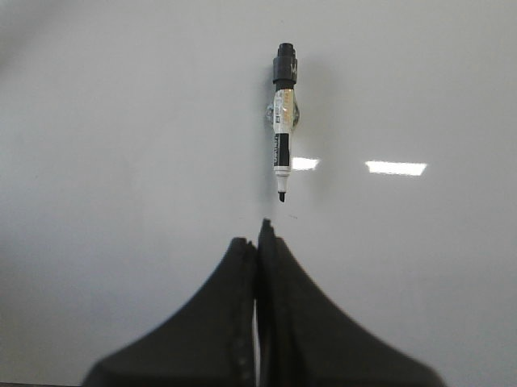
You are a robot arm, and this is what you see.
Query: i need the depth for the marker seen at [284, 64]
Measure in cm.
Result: 34.4 centimetres
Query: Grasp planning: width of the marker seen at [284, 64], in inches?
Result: 0.7 inches
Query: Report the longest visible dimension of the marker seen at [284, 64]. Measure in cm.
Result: 13.9 centimetres
